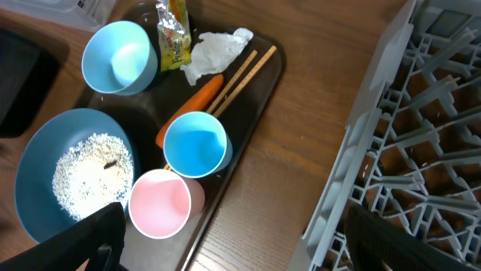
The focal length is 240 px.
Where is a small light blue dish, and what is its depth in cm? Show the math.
Pixel: (119, 59)
Opposite edges: (83, 58), (156, 58)
Apparent size = 156 - 83 = 73 px
True size ≈ 11.8 cm
Distance from the camera = focal length * true size / apparent size = 240 * 11.8 / 73 = 38.8 cm
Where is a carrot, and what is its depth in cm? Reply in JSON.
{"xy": [199, 100], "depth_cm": 35.6}
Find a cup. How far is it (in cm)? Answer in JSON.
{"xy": [198, 145], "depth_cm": 33.9}
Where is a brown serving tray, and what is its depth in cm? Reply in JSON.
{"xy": [140, 111], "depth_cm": 39.6}
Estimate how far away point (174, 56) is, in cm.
39.6
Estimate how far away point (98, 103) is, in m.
0.41
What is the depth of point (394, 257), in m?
0.07
